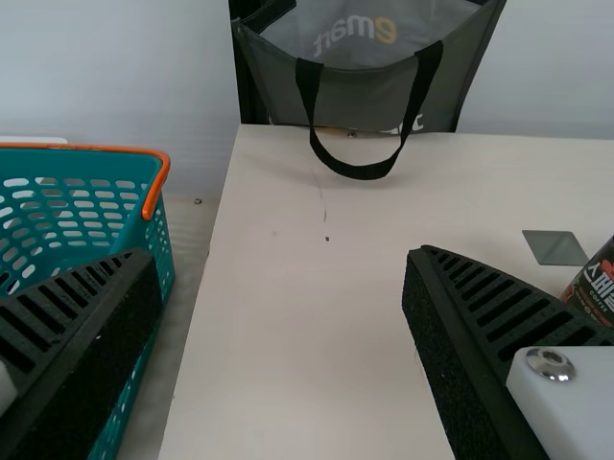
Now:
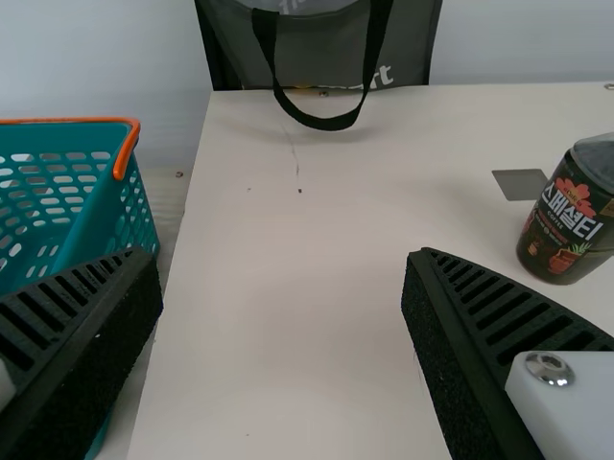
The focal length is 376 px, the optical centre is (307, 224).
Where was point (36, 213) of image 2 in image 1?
[53, 234]
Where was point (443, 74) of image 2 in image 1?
[468, 118]
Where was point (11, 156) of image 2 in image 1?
[35, 179]
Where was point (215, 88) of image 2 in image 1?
[243, 120]
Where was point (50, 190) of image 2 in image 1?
[70, 213]
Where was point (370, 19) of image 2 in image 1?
[416, 78]
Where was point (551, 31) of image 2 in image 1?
[579, 84]
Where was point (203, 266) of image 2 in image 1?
[226, 316]
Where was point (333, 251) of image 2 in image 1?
[360, 308]
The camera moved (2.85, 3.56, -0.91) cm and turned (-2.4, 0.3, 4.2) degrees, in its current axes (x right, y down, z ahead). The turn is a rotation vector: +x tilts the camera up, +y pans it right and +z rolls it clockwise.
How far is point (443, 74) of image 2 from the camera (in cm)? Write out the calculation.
Match in image 1: (468, 118)
Lens distortion: small
Without the rotation = (468, 118) rotated by (2.4, -0.3, -4.2) degrees = (459, 89)
Parallax in x = 459 - 443 = 16 px
Pixels from centre = 459 - 307 = 152 px
Depth = (focal length * move right - pixels from centre * move ahead) / parallax = (376 * 2.85 - 152 * (-0.91)) / 16 = (1071.6 - (-138.32)) / 16 = 1209.92 / 16 = 75.6 cm
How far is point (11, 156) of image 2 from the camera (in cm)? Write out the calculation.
Match in image 1: (35, 179)
Lens distortion: small
Without the rotation = (35, 179) rotated by (2.4, -0.3, -4.2) degrees = (27, 183)
Parallax in y = 183 - 156 = 27 px
Pixels from centre = 183 - 224 = -41 px
Depth = (focal length * move down - pixels from centre * move ahead) / parallax = (376 * 3.56 - (-41) * (-0.91)) / 27 = (1338.56 - 37.31) / 27 = 1301.25 / 27 = 48.2 cm
